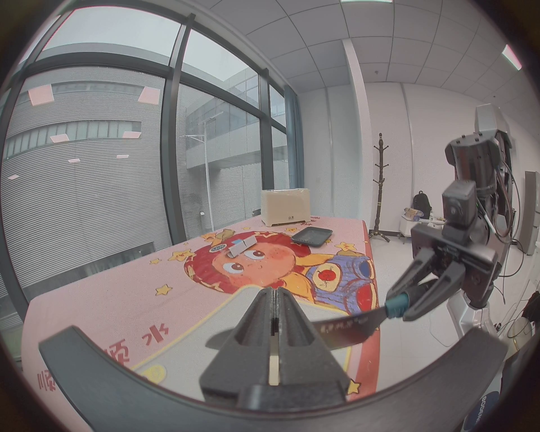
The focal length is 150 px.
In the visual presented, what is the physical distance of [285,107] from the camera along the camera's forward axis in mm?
2401

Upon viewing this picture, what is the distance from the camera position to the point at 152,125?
0.839 metres

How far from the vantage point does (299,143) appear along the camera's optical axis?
2.627m

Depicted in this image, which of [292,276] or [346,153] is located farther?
[346,153]

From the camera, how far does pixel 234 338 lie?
0.152 feet

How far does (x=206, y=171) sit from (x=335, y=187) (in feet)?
7.520

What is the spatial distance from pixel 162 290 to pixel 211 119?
1588mm

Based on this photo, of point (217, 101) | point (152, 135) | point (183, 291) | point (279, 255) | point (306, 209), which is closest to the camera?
point (183, 291)

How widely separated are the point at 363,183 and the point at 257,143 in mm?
1511

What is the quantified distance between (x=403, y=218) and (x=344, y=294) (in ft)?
8.992

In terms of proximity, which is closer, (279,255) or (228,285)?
(228,285)

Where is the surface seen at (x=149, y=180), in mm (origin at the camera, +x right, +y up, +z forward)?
(-916, 268, 905)

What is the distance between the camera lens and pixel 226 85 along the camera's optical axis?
4.446ft

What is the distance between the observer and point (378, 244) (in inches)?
79.37

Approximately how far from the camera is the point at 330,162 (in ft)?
8.484

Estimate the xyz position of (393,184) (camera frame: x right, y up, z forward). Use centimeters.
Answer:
(213.1, 52.8, 203.6)

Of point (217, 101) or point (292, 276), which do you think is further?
point (217, 101)

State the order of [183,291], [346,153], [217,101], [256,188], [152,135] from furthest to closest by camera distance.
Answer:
[346,153] > [256,188] > [217,101] > [152,135] > [183,291]

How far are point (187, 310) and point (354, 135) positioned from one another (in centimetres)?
307.5

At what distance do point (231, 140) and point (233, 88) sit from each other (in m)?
0.754

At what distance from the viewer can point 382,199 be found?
217.8 centimetres

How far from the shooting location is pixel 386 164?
2012mm

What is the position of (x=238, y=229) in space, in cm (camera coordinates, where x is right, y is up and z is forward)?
(-13.8, -6.1, 63.1)
